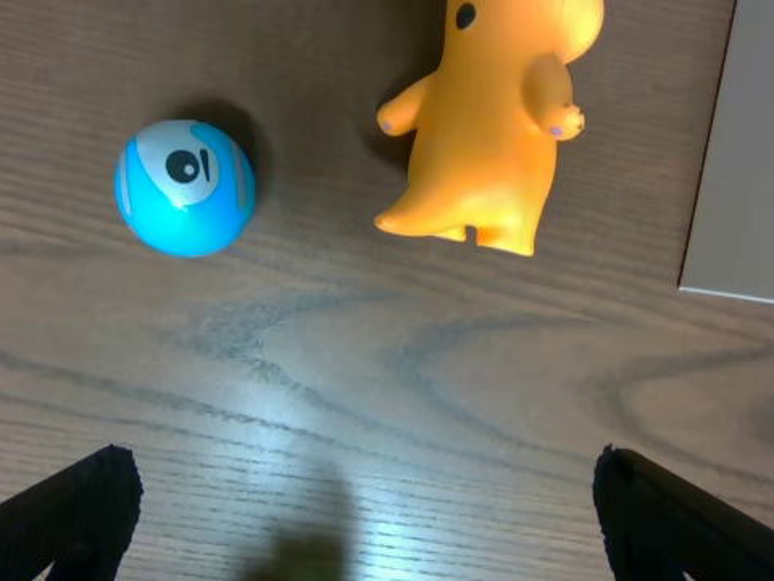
Operator: Next target the yellow toy: what gripper-frame move gets the fingertips there?
Robot: right by 0.052 m, up by 0.045 m and forward by 0.145 m
Operator: Next target the blue ball: what gripper-frame move gets the fingertips there?
Robot: left by 0.069 m, up by 0.022 m and forward by 0.132 m
